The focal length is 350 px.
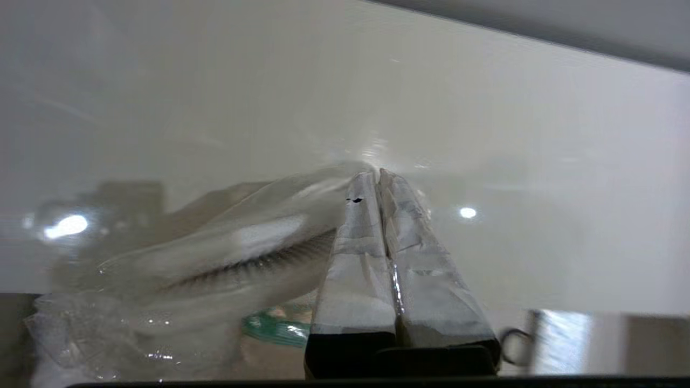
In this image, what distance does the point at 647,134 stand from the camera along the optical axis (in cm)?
49.5

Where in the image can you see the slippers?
(215,253)

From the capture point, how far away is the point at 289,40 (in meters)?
0.39

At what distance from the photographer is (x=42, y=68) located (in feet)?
1.08

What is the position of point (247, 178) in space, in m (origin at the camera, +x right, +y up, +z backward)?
(-0.100, 0.023, -0.366)

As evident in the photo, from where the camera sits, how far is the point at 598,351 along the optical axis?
2.391ft

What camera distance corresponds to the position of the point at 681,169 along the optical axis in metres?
0.51

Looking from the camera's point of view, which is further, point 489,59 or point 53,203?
point 489,59

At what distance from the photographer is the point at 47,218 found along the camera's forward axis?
0.32 metres

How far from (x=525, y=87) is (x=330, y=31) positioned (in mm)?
262

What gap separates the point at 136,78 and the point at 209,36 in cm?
8.5

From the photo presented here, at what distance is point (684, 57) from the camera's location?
1.697ft

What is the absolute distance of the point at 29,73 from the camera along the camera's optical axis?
1.074 ft

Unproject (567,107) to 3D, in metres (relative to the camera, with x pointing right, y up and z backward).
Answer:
(0.302, 0.126, -0.465)

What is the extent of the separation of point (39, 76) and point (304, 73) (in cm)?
25.3

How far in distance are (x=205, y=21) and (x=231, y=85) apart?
0.07 metres

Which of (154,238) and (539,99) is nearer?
(154,238)

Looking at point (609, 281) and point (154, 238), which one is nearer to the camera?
point (154, 238)
